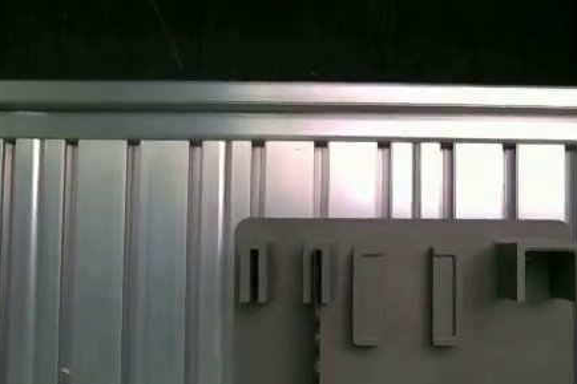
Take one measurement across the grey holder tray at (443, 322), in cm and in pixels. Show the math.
True size ≈ 20.8 cm
Edges: (235, 379), (575, 379)
Size in pixels = 575 - 235 = 340 px
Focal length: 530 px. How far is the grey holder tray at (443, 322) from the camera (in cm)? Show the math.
Distance from the camera = focal length × true size / size in pixels = 530 × 20.8 / 340 = 32.4 cm
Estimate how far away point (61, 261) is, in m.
0.33
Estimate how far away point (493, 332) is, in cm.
32.3
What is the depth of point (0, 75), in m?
1.13
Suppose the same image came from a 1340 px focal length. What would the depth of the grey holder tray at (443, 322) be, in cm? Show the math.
Distance from the camera = focal length × true size / size in pixels = 1340 × 20.8 / 340 = 82.0 cm
